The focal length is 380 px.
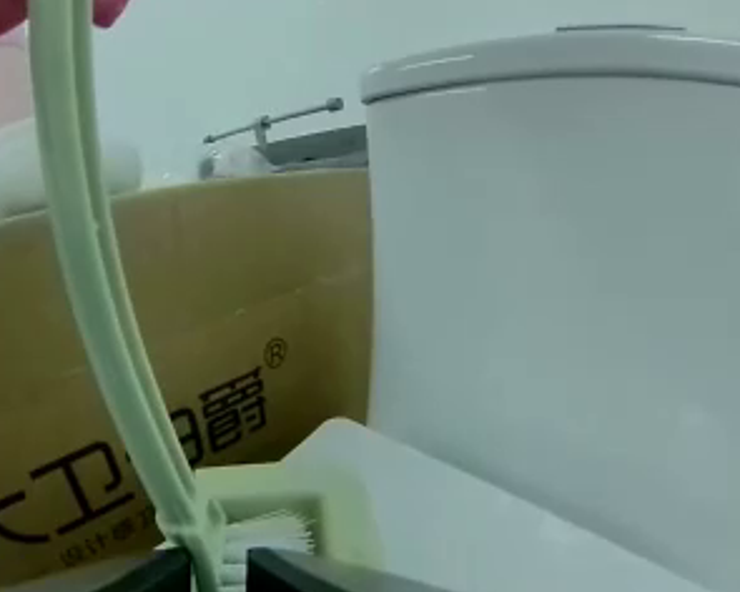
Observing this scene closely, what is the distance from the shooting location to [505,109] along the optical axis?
0.25 m

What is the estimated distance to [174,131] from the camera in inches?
32.68

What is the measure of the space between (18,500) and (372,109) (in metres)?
0.44

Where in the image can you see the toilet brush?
(106, 267)

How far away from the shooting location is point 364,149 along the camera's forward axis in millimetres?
547

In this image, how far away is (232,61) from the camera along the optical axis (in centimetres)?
66.9

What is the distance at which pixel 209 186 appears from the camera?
1.048ft

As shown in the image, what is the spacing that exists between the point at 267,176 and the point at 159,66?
736mm

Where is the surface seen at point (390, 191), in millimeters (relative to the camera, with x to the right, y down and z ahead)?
(18, -84, 323)

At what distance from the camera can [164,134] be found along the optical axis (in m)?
0.85

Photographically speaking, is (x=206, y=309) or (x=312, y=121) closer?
(x=206, y=309)

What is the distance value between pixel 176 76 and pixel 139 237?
72.6 cm

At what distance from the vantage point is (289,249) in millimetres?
417

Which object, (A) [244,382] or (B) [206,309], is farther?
(A) [244,382]

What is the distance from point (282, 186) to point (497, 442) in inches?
12.19

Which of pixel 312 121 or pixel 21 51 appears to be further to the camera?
pixel 312 121

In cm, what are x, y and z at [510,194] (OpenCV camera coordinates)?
(9.5, -6.7, 26.9)

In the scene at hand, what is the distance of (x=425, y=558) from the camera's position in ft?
0.71
